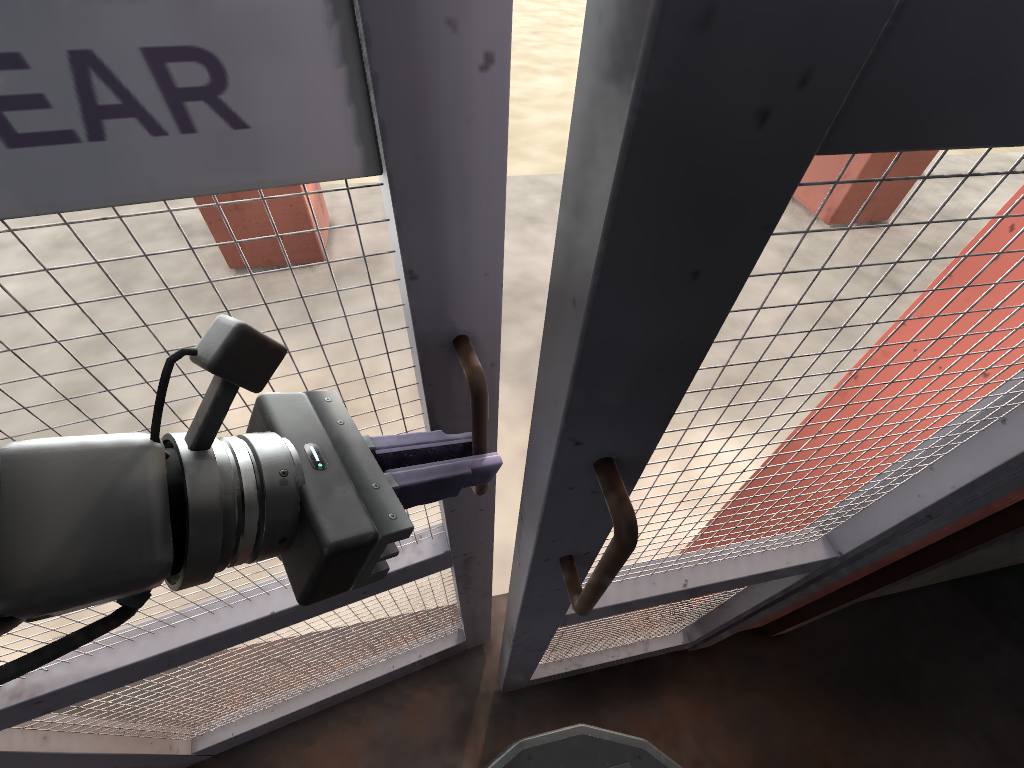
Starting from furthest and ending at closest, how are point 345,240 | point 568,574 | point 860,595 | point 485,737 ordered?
point 345,240 → point 485,737 → point 860,595 → point 568,574

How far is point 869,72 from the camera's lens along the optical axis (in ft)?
0.366

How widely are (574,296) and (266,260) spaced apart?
2.255 meters

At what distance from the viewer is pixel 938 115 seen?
0.408 ft

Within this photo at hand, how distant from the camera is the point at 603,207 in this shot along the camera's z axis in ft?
0.423

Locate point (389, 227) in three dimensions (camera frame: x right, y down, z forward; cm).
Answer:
(-7.2, -9.2, 25.9)

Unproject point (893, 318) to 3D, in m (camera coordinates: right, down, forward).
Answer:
(1.740, -0.299, 2.016)

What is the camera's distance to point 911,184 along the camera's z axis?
2438 mm

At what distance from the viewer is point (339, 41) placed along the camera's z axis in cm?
17.2

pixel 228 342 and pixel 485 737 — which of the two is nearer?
pixel 228 342

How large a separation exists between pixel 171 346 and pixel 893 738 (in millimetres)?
2489

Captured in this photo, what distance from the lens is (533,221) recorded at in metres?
2.426

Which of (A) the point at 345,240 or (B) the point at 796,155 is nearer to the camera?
(B) the point at 796,155

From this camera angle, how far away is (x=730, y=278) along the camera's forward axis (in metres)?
0.155

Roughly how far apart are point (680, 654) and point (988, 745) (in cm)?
69.6

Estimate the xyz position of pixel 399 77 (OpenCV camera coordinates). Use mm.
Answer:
(-45, -124, 178)

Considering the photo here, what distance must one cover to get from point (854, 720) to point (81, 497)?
1496 millimetres

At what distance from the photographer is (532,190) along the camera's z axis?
265.8 centimetres

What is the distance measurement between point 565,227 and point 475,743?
1.182 m

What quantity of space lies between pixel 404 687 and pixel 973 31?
4.192ft

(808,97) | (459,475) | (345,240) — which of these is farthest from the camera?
(345,240)

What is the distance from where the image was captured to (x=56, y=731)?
0.600 metres

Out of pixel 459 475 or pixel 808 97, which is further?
pixel 459 475
